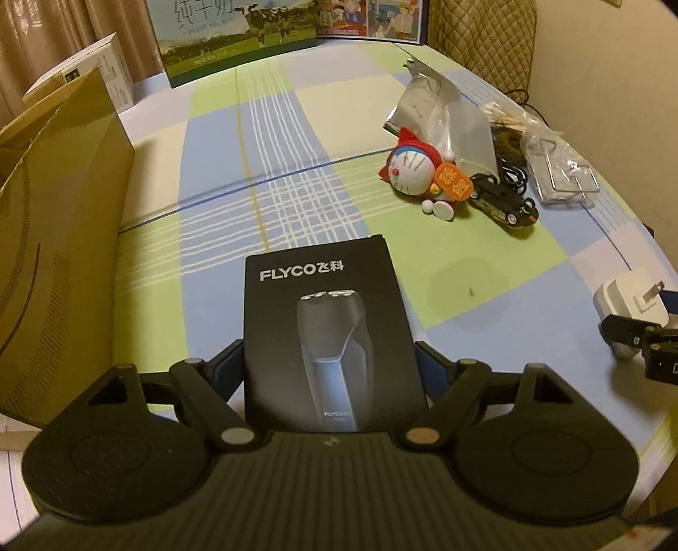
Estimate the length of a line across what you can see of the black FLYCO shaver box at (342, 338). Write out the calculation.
Physical size ≈ 7.3 cm
Opposite edges: (245, 354), (409, 328)
Apparent size = √((409 - 245)² + (354 - 328)²) = 166 px
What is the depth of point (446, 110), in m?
0.26
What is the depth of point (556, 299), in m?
0.19
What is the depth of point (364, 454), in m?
0.06
